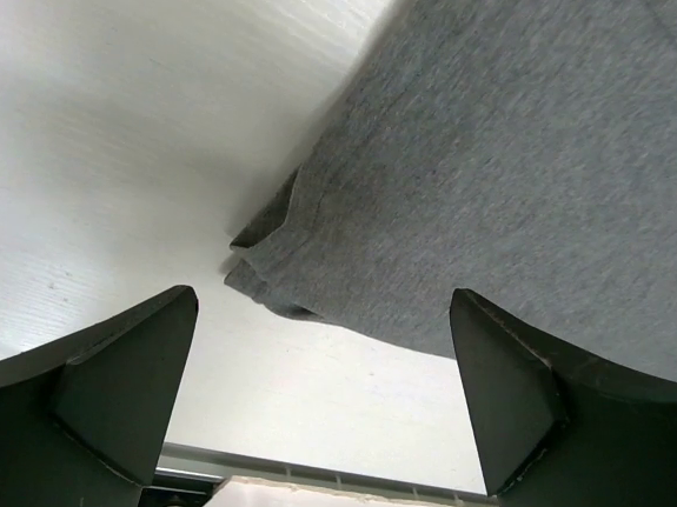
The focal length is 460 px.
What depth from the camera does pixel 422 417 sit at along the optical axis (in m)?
0.345

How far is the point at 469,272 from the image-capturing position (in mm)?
241

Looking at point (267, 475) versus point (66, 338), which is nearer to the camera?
point (66, 338)

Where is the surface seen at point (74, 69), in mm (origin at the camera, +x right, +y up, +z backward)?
(-88, 61, -152)

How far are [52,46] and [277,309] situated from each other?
15.0 cm

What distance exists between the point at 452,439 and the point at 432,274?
0.203m

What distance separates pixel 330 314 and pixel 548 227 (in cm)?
11.9

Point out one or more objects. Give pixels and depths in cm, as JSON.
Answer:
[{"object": "shorts", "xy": [498, 160], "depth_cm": 19.5}]

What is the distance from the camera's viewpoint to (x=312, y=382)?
0.297 metres

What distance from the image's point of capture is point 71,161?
0.574 ft

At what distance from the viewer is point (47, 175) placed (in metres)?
0.178

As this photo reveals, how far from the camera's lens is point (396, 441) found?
0.369 metres

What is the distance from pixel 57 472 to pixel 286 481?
35.3cm

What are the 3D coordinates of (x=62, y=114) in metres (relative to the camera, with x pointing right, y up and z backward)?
(-0.098, 0.049, -0.162)

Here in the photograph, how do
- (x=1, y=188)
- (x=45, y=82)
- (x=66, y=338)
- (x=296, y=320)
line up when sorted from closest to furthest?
(x=66, y=338) < (x=45, y=82) < (x=1, y=188) < (x=296, y=320)

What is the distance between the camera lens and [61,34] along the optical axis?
0.144 m

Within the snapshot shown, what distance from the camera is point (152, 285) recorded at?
0.734 ft

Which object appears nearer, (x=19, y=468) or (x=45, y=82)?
(x=19, y=468)
